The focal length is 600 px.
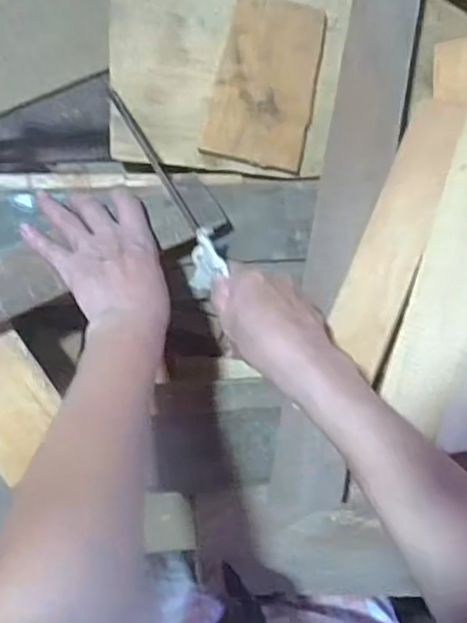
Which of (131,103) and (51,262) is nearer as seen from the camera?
(51,262)

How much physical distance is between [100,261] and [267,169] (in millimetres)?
200

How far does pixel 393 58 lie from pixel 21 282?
1.174ft

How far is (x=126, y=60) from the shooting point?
53.4 cm

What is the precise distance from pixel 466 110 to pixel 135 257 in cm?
28.1

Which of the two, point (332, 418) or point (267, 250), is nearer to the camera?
point (332, 418)

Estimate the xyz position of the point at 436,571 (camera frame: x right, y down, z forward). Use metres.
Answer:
(0.105, 0.135, 0.316)

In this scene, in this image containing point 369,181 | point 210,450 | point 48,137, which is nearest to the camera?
point 369,181

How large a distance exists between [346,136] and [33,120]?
79.2 centimetres

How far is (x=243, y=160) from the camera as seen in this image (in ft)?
1.792

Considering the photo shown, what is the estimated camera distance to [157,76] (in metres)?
0.534

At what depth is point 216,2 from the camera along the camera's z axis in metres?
0.550

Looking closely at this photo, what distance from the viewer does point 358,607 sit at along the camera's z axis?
1.878 feet

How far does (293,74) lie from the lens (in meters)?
0.550

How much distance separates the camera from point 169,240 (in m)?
0.481

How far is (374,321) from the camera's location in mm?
482

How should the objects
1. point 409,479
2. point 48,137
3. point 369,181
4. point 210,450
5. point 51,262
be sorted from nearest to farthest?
point 409,479 → point 51,262 → point 369,181 → point 210,450 → point 48,137

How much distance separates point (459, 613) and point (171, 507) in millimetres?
328

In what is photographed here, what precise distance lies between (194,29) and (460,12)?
0.254 metres

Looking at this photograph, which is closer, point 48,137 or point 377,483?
point 377,483

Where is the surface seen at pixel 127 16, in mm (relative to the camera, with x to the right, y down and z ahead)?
(-95, -265, 536)

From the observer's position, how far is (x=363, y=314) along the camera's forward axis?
486mm

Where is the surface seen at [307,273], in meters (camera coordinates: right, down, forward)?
(0.063, -0.032, 0.518)
